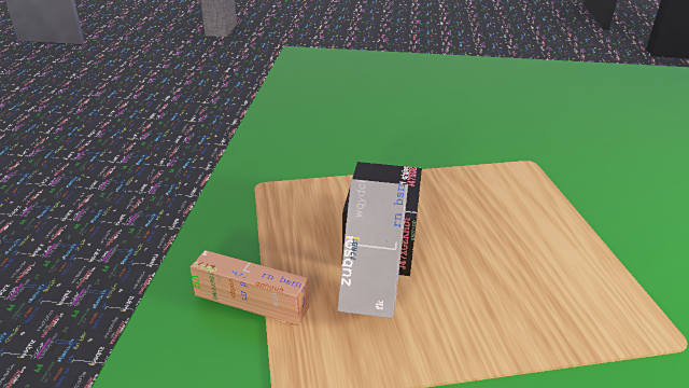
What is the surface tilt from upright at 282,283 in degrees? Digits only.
90

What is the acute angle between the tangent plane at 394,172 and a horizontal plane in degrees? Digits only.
0

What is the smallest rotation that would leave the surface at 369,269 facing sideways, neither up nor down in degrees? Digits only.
33

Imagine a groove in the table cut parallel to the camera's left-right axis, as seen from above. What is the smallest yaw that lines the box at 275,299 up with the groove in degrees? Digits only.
21

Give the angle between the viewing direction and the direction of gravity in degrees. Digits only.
56

